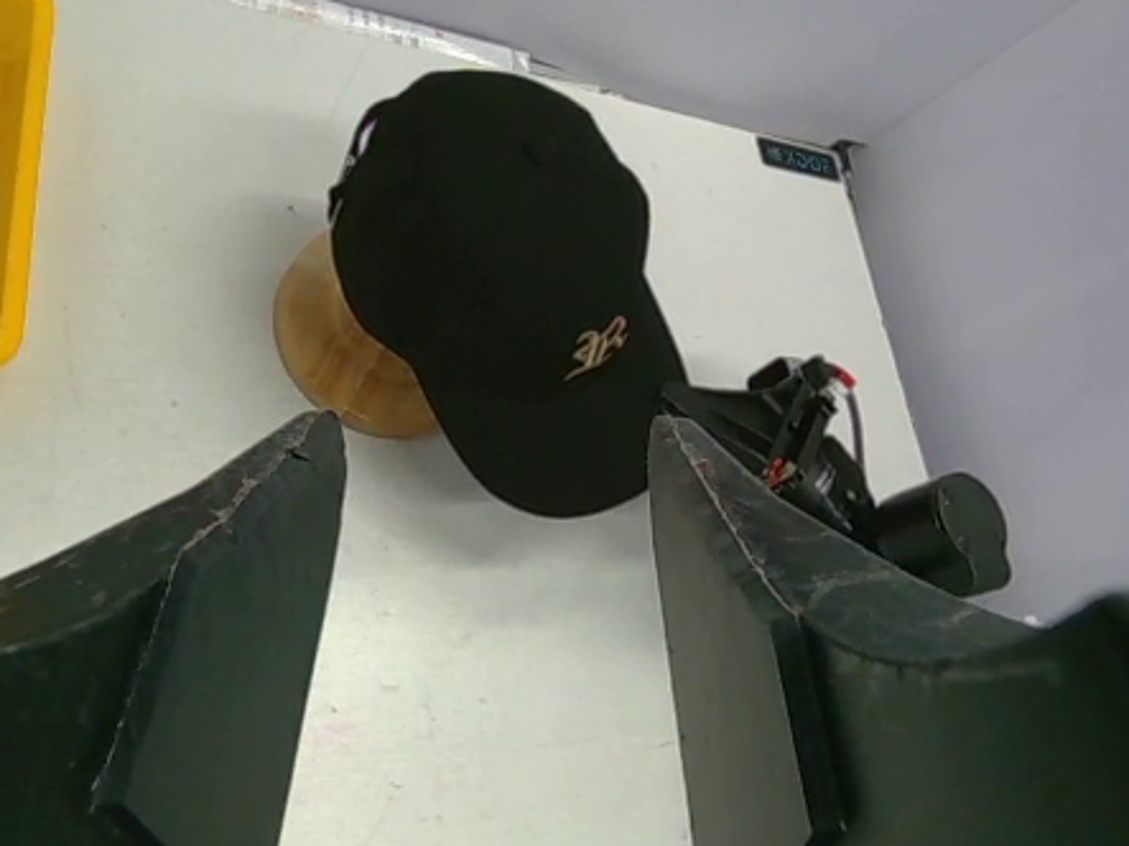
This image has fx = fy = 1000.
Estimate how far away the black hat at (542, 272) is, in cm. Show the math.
Physical size ≈ 15.7 cm
Edge pixels: (413, 369), (647, 196)
Size in pixels = √((647 − 413)² + (369 − 196)²) = 291 px
Depth = focal length × physical size / size in pixels = 1000 × 15.7 / 291 = 54.0 cm
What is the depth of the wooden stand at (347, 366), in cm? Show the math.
Physical size ≈ 12.8 cm
Edge pixels: (287, 270), (391, 437)
Size in pixels = √((391 − 287)² + (437 − 270)²) = 197 px
Depth = focal length × physical size / size in pixels = 1000 × 12.8 / 197 = 65.0 cm
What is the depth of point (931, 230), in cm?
100.2
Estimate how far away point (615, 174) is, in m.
0.54
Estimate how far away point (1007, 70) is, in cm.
94.6
